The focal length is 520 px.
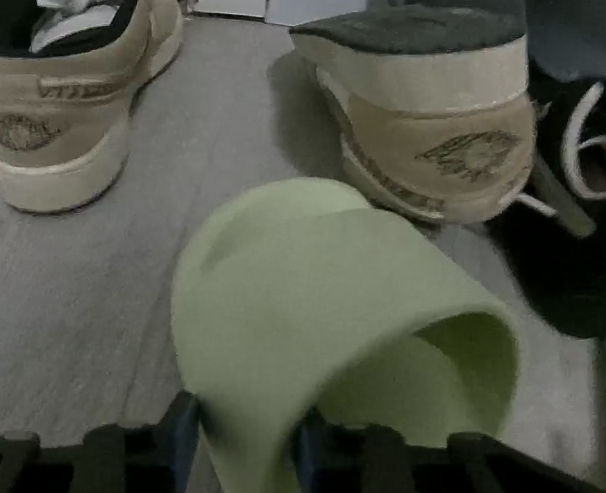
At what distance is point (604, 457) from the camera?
7.45 inches

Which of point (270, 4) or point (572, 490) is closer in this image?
point (572, 490)

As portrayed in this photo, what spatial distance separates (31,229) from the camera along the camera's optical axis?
0.236 meters

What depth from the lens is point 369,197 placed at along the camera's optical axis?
22.9 centimetres

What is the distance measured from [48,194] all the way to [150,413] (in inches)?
4.85

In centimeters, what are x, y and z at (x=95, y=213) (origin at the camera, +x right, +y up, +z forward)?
(-10.5, 1.8, 24.8)

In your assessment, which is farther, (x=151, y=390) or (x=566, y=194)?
(x=566, y=194)

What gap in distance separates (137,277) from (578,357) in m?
0.216

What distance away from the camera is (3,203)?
0.245m

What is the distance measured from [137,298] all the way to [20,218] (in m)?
0.087

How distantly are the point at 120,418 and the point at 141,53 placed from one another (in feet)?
0.585

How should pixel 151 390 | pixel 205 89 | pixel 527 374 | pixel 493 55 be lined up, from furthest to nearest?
pixel 205 89 → pixel 527 374 → pixel 151 390 → pixel 493 55

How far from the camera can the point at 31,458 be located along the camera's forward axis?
7.8 cm

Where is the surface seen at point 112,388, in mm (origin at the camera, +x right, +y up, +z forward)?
(-73, -55, 184)

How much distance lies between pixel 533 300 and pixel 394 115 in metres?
0.125

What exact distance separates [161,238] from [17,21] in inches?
5.82

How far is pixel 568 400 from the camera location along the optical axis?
0.684 feet

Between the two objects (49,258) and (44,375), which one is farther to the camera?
(49,258)

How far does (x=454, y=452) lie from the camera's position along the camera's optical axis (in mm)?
89

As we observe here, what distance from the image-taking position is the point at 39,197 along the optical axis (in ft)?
0.758

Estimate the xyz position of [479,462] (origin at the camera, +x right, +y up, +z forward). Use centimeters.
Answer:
(3.2, -3.8, 8.3)

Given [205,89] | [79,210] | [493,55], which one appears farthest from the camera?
[205,89]

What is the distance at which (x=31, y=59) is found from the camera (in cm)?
19.5
